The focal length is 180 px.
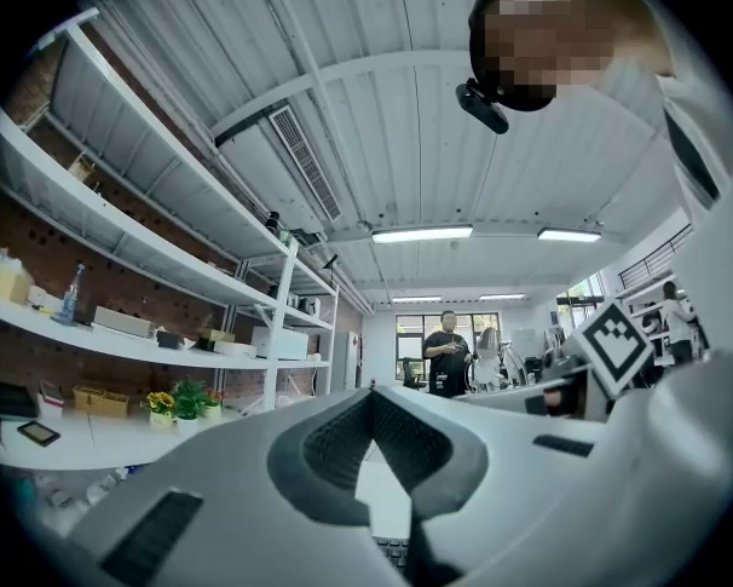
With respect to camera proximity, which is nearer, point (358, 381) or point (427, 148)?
point (427, 148)

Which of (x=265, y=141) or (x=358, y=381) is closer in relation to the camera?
(x=265, y=141)

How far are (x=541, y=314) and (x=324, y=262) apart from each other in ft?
24.266

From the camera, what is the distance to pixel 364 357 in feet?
19.605

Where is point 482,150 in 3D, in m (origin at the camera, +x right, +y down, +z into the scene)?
(1.162, -1.472, 1.413)

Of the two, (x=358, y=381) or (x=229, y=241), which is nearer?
(x=229, y=241)

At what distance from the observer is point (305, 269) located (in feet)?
5.624

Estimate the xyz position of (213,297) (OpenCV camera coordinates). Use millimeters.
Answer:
(-1187, 22, 1202)

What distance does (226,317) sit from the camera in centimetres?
141.8

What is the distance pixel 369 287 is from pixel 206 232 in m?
3.912

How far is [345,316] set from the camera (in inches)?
193.21

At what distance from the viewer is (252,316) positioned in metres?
1.741

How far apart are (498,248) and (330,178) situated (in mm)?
3146

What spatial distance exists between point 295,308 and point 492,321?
6.365 m

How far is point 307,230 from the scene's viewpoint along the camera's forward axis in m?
2.296

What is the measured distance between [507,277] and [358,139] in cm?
466.9

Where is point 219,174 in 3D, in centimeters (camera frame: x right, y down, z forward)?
(-140.2, -113.3, 131.8)

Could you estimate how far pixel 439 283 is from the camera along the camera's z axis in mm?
4394

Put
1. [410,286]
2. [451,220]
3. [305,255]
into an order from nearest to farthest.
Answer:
1. [451,220]
2. [305,255]
3. [410,286]

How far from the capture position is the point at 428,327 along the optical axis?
5965 mm

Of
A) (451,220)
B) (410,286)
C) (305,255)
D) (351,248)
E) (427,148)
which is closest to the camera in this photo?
(427,148)

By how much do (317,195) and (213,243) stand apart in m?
1.106

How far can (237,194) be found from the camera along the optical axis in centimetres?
157.1
